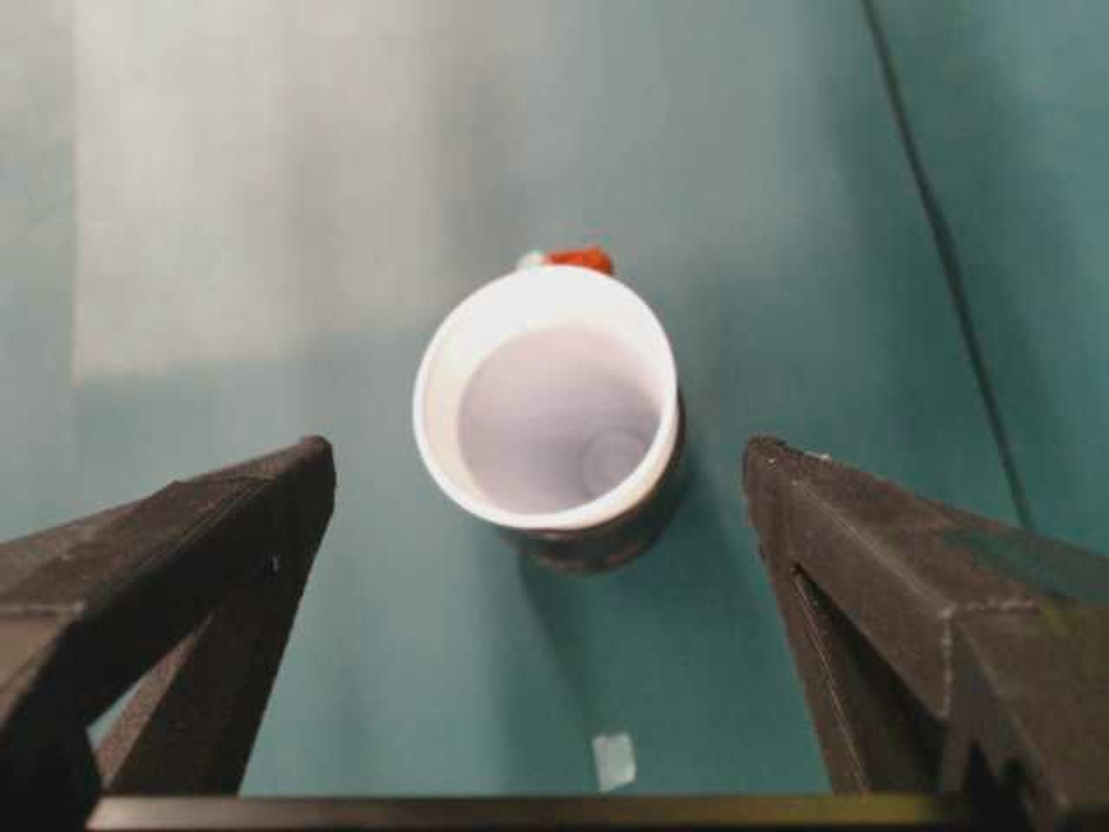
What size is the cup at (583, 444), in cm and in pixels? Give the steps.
Actual size ≈ 9.6 cm
Edge pixels: (463, 300), (653, 527)
Apparent size = √((653 − 463)² + (527 − 300)²) = 296 px
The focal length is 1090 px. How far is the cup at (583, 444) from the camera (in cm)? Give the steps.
Depth = focal length × actual size ÷ apparent size = 1090 × 9.6 ÷ 296 = 35.4 cm
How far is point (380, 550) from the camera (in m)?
0.392
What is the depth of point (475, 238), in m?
0.430
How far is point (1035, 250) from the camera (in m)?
0.406
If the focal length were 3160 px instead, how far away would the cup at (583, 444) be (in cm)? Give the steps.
Depth = focal length × actual size ÷ apparent size = 3160 × 9.6 ÷ 296 = 102.5 cm
